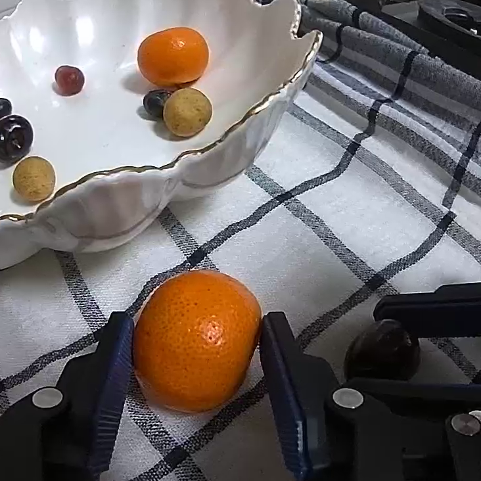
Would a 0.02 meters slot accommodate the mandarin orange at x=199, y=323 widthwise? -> No.
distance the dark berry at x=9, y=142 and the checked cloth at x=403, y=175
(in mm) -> About 216 millimeters.
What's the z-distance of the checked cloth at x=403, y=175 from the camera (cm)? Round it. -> About 19 centimeters.
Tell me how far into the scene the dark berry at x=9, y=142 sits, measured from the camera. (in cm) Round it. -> About 21 centimeters.
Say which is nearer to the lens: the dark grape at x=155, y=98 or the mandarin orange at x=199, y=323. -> The mandarin orange.
